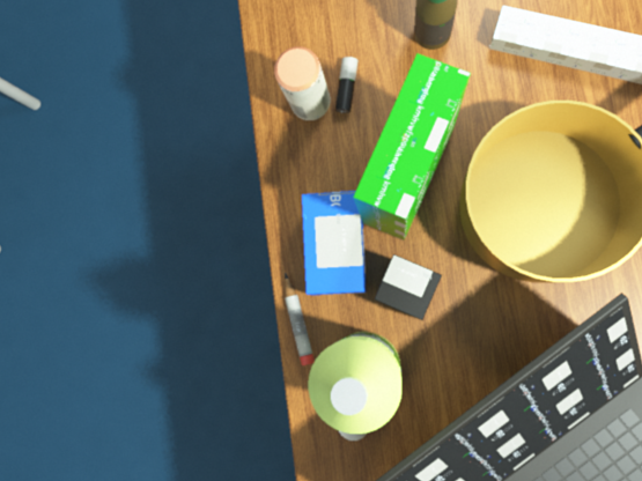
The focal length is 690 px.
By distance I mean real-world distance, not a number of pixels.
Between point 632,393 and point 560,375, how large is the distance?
175mm

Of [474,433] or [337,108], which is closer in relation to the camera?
[474,433]

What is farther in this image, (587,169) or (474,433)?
(587,169)

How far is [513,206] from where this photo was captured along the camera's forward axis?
2.877 ft

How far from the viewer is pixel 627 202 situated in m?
0.84

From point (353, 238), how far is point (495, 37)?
30.8 cm

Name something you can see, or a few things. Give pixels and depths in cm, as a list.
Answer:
- battery (346, 84): 89.8 cm
- box (581, 46): 85.4 cm
- marker (297, 324): 87.9 cm

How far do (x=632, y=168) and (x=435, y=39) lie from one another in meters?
0.28

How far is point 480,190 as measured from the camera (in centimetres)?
88.3

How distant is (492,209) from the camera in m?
0.88

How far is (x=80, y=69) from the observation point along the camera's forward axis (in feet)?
5.58

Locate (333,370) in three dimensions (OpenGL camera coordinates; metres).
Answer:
(0.011, -0.117, -0.617)

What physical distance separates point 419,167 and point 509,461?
0.37 m

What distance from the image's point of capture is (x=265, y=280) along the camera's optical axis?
1598 millimetres

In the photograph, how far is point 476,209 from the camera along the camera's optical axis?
881 millimetres

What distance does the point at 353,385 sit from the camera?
57.4cm

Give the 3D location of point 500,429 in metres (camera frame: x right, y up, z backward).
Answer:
(0.187, -0.198, -0.732)
